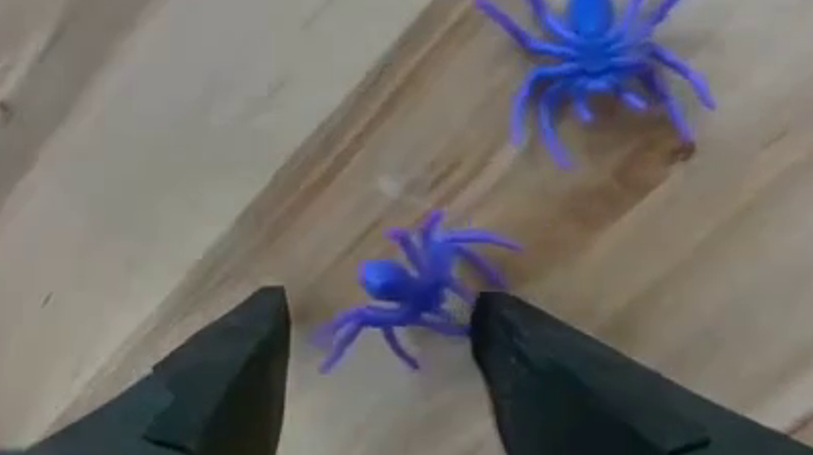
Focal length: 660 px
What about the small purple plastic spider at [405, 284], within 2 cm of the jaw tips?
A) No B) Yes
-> B)
